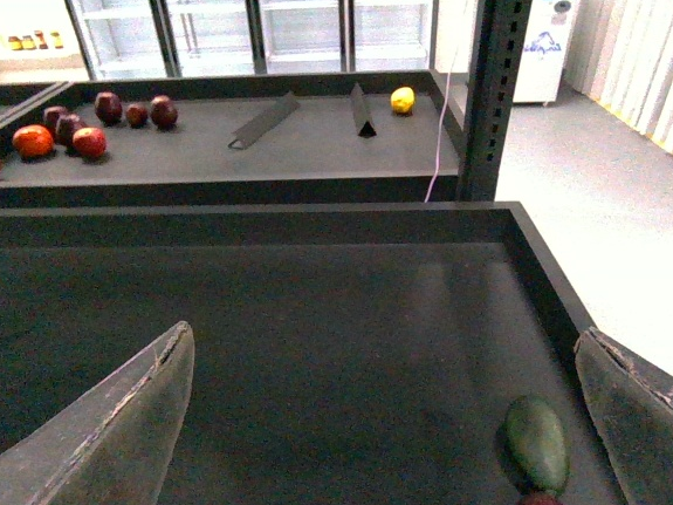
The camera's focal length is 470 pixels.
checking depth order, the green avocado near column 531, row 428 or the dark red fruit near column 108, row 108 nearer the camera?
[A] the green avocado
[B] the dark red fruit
[A]
